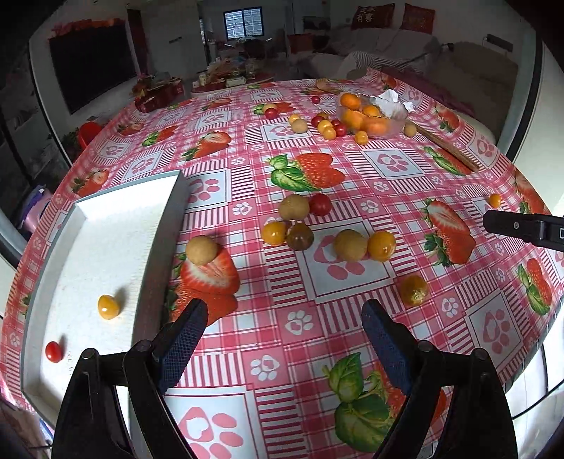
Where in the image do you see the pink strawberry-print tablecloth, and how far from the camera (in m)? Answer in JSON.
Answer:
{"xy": [353, 170], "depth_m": 0.249}

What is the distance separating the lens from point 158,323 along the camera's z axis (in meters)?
0.141

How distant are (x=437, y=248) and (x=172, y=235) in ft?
0.837

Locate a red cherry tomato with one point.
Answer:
(54, 351)

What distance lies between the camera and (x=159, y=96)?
2301 mm

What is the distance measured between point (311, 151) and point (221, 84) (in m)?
1.572

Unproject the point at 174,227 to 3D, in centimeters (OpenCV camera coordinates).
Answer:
(-10.5, -1.3, 19.0)

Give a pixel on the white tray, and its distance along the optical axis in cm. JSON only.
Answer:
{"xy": [106, 247], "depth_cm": 19.4}

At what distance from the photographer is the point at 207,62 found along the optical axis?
341.1 centimetres

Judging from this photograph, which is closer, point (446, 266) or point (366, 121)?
point (446, 266)

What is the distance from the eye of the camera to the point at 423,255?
173 mm

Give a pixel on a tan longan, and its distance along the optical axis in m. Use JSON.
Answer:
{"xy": [202, 250], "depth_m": 0.166}

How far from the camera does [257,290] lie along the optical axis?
16.5 cm

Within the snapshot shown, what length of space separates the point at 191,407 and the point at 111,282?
0.144m

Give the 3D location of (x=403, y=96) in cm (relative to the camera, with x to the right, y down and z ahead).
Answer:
(31.5, -38.3, 41.7)

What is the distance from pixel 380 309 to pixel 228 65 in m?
2.109

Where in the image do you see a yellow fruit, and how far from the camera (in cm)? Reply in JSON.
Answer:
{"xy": [381, 245], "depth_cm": 16.0}

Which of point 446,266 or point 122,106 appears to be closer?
point 446,266

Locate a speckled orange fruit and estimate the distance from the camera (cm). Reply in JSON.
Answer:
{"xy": [413, 290], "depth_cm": 13.9}

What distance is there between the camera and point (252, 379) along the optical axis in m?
0.125

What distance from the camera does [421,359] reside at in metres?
0.060

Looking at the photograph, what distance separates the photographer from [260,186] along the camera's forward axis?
238 millimetres

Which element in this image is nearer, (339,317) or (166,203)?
(339,317)
